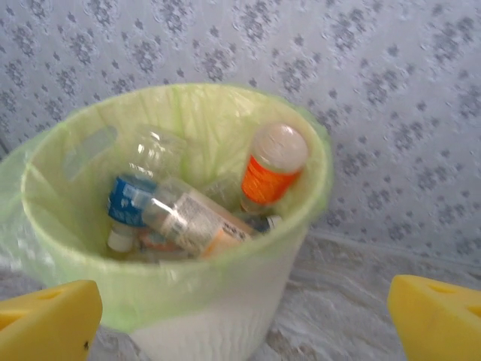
To close up the space between the gripper and the orange-label bottle near (272, 169), which way should the gripper move sideways?
right
which direction in depth does the bin near (226, 263) travel to get to the orange-label bottle near (272, 169): farther from the camera or closer to it?
farther
Starting from the orange-label bottle near (272, 169), which way in the image do you go to reach the bin near (226, 263): up or down?
down
